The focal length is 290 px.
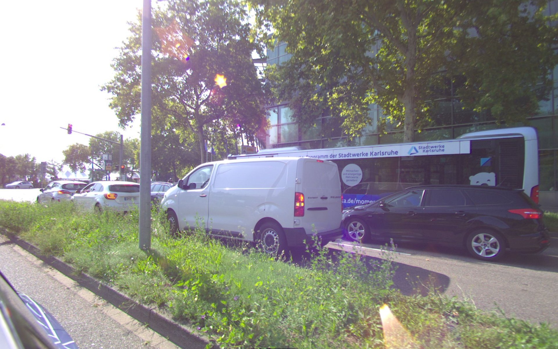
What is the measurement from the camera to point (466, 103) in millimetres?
14112

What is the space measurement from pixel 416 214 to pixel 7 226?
31.7ft

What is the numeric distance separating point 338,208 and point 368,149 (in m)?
4.82

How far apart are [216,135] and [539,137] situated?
78.1 feet

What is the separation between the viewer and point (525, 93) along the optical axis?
33.4 feet

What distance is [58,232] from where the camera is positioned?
20.7 feet

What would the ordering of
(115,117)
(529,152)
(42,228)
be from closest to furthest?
1. (42,228)
2. (529,152)
3. (115,117)

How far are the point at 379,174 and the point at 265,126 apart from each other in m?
11.6

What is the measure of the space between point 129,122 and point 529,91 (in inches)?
912

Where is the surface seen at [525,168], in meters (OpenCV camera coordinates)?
(6.35, -0.11, 7.35)

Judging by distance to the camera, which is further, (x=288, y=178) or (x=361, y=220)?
(x=361, y=220)

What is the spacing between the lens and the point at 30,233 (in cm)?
651

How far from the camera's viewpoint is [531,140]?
7358mm

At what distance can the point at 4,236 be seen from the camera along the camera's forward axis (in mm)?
6954

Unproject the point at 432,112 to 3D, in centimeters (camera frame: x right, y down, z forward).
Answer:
(952, -360, 1750)

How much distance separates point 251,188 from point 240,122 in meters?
18.8

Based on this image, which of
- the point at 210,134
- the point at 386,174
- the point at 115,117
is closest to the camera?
the point at 386,174

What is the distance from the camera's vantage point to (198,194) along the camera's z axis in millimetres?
6547

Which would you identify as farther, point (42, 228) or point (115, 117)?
point (115, 117)

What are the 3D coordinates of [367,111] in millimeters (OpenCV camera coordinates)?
(5438, -3504, 16957)

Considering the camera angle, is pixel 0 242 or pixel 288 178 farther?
pixel 0 242

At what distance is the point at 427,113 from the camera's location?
17.9 metres

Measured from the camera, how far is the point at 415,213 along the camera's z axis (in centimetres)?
642
